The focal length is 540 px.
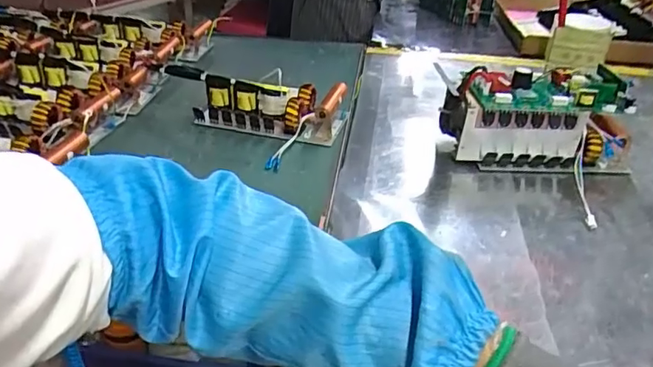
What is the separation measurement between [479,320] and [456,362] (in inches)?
1.03

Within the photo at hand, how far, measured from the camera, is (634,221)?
2.256 feet

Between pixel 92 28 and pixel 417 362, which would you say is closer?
pixel 417 362

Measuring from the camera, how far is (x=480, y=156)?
0.772 m

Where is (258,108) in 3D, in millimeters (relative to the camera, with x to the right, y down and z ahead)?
(-110, -121, 863)

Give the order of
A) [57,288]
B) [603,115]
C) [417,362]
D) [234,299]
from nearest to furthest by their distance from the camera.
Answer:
[57,288], [417,362], [234,299], [603,115]

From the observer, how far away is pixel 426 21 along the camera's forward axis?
1.525 metres

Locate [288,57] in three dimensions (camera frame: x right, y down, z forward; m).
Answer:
(-0.084, -0.279, 1.192)

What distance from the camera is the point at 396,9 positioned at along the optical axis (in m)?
1.590

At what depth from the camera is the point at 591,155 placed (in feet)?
2.568

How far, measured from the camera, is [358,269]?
31.9 centimetres

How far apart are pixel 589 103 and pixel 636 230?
0.611 ft

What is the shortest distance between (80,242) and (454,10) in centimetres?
141.1

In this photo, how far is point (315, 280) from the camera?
29.5cm

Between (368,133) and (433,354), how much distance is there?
0.696 m

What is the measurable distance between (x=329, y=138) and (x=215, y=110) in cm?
19.3

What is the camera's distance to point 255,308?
11.86 inches

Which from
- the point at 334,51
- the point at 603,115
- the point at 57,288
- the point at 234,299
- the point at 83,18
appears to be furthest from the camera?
the point at 334,51

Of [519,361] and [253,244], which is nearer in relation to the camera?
[519,361]

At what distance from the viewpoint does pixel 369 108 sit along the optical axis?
976 mm

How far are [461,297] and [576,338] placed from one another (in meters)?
0.271

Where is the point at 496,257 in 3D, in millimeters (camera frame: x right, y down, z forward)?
(189, 82, 603)

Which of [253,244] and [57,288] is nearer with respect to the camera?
[57,288]
